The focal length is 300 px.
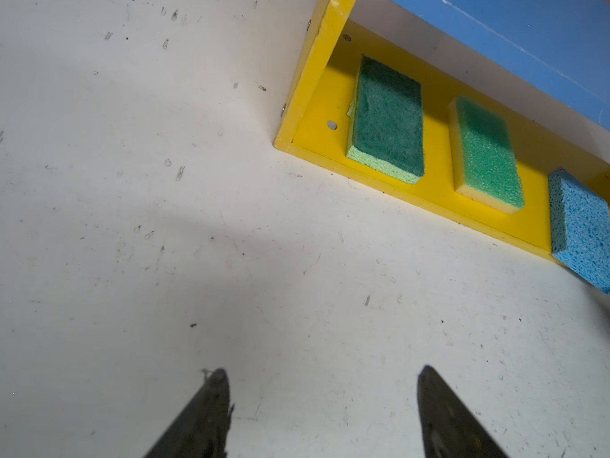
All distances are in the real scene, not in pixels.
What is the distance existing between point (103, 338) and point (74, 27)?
8.49 inches

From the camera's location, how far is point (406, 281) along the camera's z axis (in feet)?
0.80

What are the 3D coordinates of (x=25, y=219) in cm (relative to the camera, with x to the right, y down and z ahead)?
(-15.2, -0.5, 17.6)

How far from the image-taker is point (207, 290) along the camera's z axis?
19.3 centimetres

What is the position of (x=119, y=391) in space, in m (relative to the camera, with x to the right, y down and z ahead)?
(-0.091, 0.075, 0.162)

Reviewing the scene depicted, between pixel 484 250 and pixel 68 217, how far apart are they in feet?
1.08

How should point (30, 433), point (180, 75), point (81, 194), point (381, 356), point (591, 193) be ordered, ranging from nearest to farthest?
point (30, 433) < point (81, 194) < point (381, 356) < point (180, 75) < point (591, 193)

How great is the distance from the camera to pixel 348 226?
0.24 metres

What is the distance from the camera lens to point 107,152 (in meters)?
0.20

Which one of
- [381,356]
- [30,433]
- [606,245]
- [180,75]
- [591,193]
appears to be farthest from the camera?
[591,193]

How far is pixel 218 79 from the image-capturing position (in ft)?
0.84

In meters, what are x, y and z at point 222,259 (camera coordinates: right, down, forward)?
(-0.053, 0.017, 0.203)

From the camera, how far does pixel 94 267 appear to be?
17.8 centimetres

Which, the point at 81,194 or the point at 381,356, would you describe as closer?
the point at 81,194

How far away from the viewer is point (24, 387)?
5.99 inches

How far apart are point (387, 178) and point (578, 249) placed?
216 millimetres

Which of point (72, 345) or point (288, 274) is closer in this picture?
point (72, 345)

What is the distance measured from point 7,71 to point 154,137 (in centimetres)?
9.4

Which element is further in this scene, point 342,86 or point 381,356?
point 342,86

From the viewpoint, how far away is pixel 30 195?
0.18 metres

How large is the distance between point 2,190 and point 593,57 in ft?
1.22

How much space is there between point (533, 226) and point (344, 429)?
0.27 meters

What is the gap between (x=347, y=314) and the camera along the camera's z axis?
0.22 m
